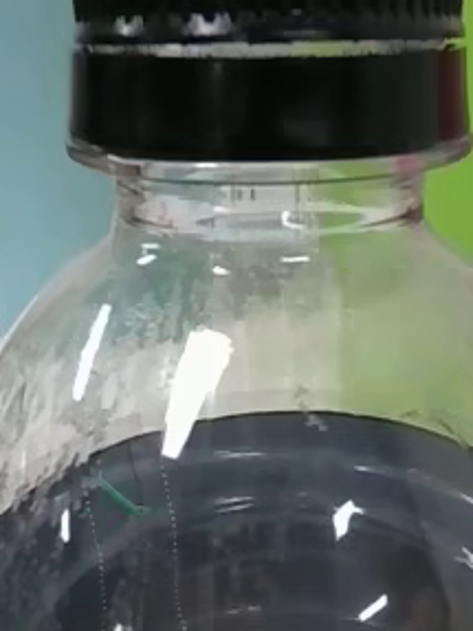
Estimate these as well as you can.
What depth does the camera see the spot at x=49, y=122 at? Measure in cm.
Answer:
It's about 43.9 centimeters away.
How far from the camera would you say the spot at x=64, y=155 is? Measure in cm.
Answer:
44.6 centimeters, roughly.
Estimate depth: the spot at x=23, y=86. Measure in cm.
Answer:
I'd estimate 43.2 centimeters.
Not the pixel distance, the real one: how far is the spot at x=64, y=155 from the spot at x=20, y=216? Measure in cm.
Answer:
Approximately 4.2 centimeters.
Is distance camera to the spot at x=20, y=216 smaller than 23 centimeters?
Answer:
No.
